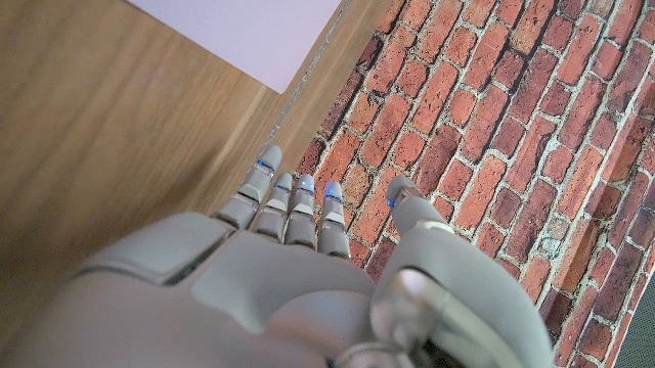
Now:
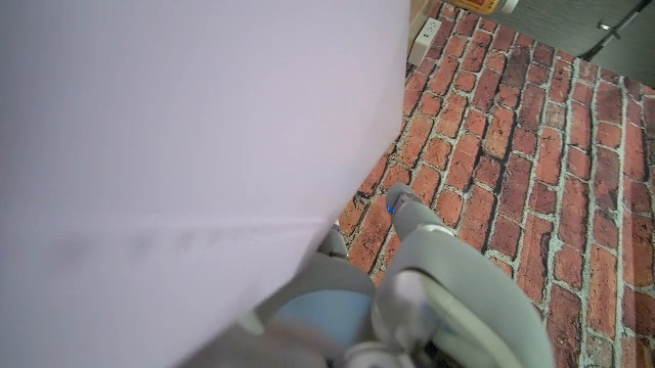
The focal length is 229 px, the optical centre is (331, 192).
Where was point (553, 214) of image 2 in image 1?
[560, 115]
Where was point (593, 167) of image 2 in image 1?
[620, 65]
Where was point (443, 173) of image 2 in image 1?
[462, 70]
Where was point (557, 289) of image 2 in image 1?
[540, 183]
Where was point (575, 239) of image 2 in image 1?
[572, 140]
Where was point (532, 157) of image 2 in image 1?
[560, 53]
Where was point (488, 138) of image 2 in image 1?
[519, 28]
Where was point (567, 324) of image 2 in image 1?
[539, 209]
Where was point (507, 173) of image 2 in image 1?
[527, 71]
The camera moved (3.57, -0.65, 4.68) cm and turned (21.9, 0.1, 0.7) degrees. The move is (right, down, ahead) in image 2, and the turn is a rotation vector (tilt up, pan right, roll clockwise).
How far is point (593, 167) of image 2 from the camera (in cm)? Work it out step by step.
Same point in image 1: (620, 65)
Lens distortion: small, but non-square pixels can throw off triangulation
Depth by eye: about 62.8 cm
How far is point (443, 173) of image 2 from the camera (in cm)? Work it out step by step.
Same point in image 1: (462, 70)
Lens distortion: small, but non-square pixels can throw off triangulation
Depth by eye: about 60.6 cm
